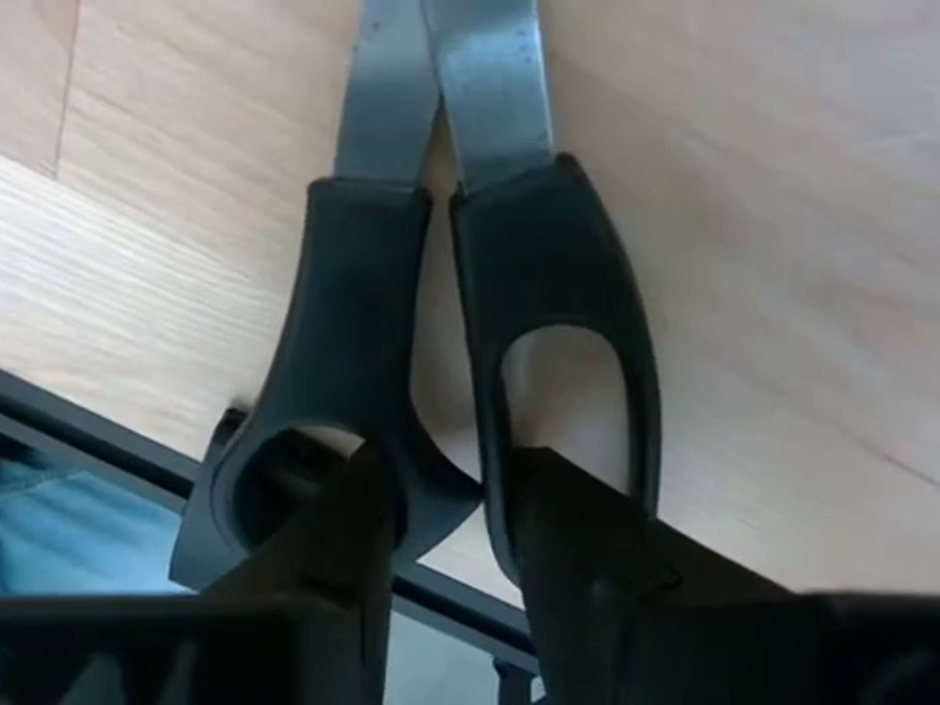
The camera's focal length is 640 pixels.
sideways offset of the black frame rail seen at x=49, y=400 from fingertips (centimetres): left by 6.1
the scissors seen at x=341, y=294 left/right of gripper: left
